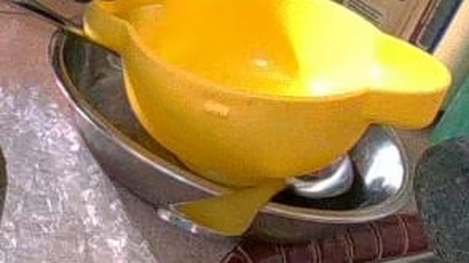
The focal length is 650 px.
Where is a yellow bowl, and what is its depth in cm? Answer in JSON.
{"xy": [256, 77], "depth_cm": 30.5}
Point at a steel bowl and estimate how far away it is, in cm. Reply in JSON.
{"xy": [136, 161], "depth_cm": 22.2}
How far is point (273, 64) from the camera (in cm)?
30.8
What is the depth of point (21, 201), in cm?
19.6
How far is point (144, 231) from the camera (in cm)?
22.6
